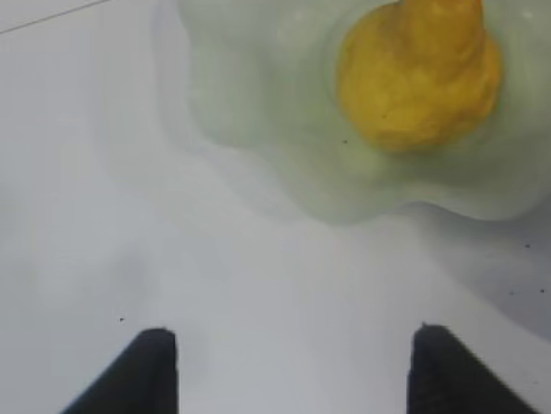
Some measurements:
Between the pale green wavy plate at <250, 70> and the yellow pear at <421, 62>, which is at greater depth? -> The pale green wavy plate
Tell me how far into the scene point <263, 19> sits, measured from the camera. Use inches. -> 14.8 inches
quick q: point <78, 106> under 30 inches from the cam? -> Yes
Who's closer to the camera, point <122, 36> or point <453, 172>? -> Point <453, 172>
